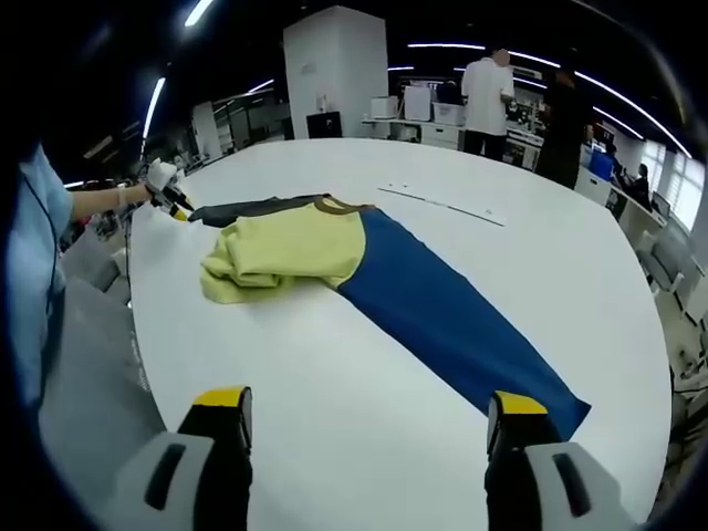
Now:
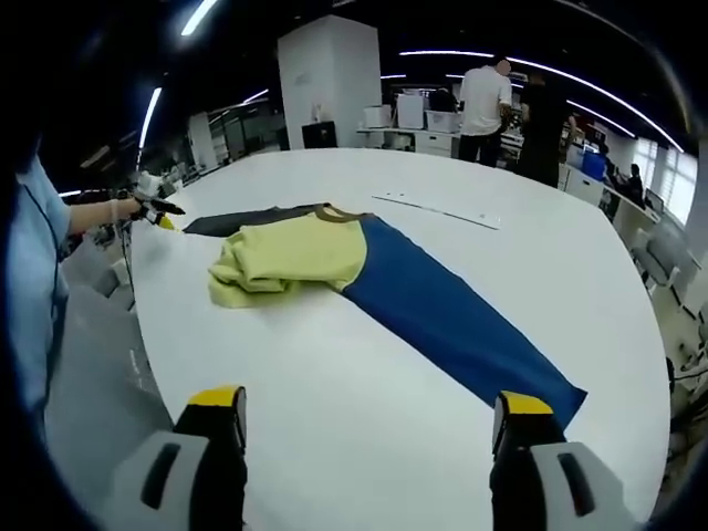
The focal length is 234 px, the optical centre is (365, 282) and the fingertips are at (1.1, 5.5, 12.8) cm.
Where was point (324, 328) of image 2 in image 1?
[319, 325]
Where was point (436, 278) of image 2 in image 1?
[438, 276]
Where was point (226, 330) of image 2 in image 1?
[218, 326]
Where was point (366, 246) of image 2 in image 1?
[365, 240]
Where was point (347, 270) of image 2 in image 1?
[344, 265]
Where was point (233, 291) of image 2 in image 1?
[225, 285]
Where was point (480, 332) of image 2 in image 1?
[481, 336]
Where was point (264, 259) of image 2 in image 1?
[257, 253]
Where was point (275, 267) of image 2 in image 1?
[269, 261]
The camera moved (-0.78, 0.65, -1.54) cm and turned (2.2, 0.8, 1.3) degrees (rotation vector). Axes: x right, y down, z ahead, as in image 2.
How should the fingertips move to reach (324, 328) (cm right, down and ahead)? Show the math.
In image 1: (319, 325)
Lens distortion: small
Corrected for the turn = (319, 325) rotated by (-2.2, -0.8, -1.3) degrees = (316, 336)
Disparity in x = 316 - 324 = -8 px, too small to triangulate
Depth by eye ≈ 25.6 cm
Right of the camera ≈ -4.6 cm
Down from the camera ≈ 5.2 cm
From the fingertips = (right, down, depth) - fingertips = (-4.6, 5.2, 25.6) - (1.1, 5.5, 12.8) = (-5.7, -0.3, 12.8) cm
Between the fingers? no
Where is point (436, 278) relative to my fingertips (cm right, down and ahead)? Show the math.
In image 1: (438, 276)
Lens distortion: small
Corrected for the turn = (438, 276) rotated by (-2.2, -0.8, -1.3) degrees = (434, 283)
Disparity in y = 283 - 278 = 5 px, too small to triangulate
Depth by eye ≈ 30.0 cm
Right of the camera ≈ 9.4 cm
Down from the camera ≈ -0.5 cm
From the fingertips = (right, down, depth) - fingertips = (9.4, -0.5, 30.0) - (1.1, 5.5, 12.8) = (8.3, -6.0, 17.2) cm
Between the fingers? no
